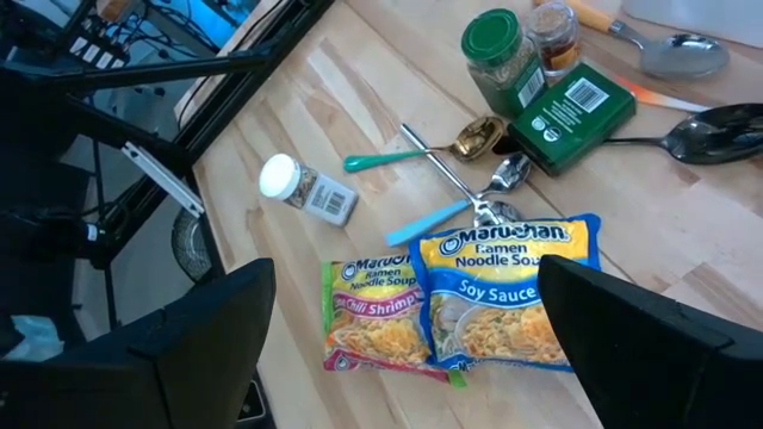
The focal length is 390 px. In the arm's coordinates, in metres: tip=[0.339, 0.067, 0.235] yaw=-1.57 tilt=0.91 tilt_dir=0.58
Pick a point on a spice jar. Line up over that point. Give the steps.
Spice jar: pixel (292, 184)
Spot straight below the gripper: (579, 328)
Gap right in the image ≈ -0.206 m
Gap up in the image ≈ 0.132 m
Image right, in the arm's axes = (cos(yaw), sin(yaw)) = (cos(-1.57), sin(-1.57)) = (0.001, -1.000)
Image up, in the arm's axes = (-sin(yaw), cos(yaw)) = (1.000, 0.001)
Move = gap right * image right + gap up * image up = -0.206 * (0.001, -1.000) + 0.132 * (1.000, 0.001) = (0.132, 0.206) m
Goal = tip + move = (0.339, 0.067) + (0.132, 0.206) = (0.471, 0.273) m
Length of the move = sqrt(0.132^2 + 0.206^2) = 0.245 m
Lined up to begin with (within 0.02 m)? 0.245 >= 0.02, so no
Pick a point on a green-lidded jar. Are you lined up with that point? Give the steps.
Green-lidded jar: pixel (496, 47)
Spot straight below the gripper: (579, 328)
Gap right in the image ≈ -0.006 m
Gap up in the image ≈ 0.193 m
Image right, in the arm's axes = (cos(yaw), sin(yaw)) = (cos(-1.57), sin(-1.57)) = (0.001, -1.000)
Image up, in the arm's axes = (-sin(yaw), cos(yaw)) = (1.000, 0.001)
Move = gap right * image right + gap up * image up = -0.006 * (0.001, -1.000) + 0.193 * (1.000, 0.001) = (0.193, 0.006) m
Goal = tip + move = (0.339, 0.067) + (0.193, 0.006) = (0.532, 0.073) m
Length of the move = sqrt(0.193^2 + 0.006^2) = 0.193 m
Lined up (within 0.02 m)? 0.193 >= 0.02, so no
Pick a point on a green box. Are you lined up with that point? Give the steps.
Green box: pixel (576, 114)
Spot straight below the gripper: (579, 328)
Gap right in the image ≈ 0.030 m
Gap up in the image ≈ 0.163 m
Image right, in the arm's axes = (cos(yaw), sin(yaw)) = (cos(-1.57), sin(-1.57)) = (0.001, -1.000)
Image up, in the arm's axes = (-sin(yaw), cos(yaw)) = (1.000, 0.001)
Move = gap right * image right + gap up * image up = 0.030 * (0.001, -1.000) + 0.163 * (1.000, 0.001) = (0.163, -0.030) m
Goal = tip + move = (0.339, 0.067) + (0.163, -0.030) = (0.502, 0.037) m
Length of the move = sqrt(0.163^2 + (-0.030)^2) = 0.166 m
Lined up (within 0.02 m)? 0.166 >= 0.02, so no
